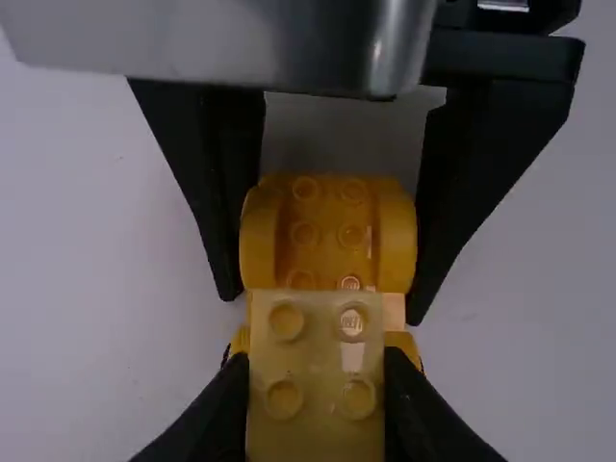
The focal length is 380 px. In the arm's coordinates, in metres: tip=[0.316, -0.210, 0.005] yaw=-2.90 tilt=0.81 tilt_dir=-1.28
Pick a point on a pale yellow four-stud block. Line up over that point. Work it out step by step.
Pale yellow four-stud block: pixel (316, 351)
Spot straight below the gripper: (318, 370)
Error right in the picture ≈ 0.000 m
Error up in the picture ≈ 0.004 m
Picture right, in the arm's axes = (cos(yaw), sin(yaw)) = (cos(-2.90), sin(-2.90)) = (-0.971, -0.239)
Picture up, in the arm's axes = (-sin(yaw), cos(yaw)) = (0.239, -0.971)
Move = error right · picture right + error up · picture up = 0.000 · (-0.971, -0.239) + 0.004 · (0.239, -0.971) = (0.001, -0.004) m
Goal = tip + move = (0.316, -0.210) + (0.001, -0.004) = (0.317, -0.214) m
Length of the move = √(0.001² + (-0.004)²) = 0.004 m
Already lined up (within 0.02 m)? 0.004 < 0.02, so yes
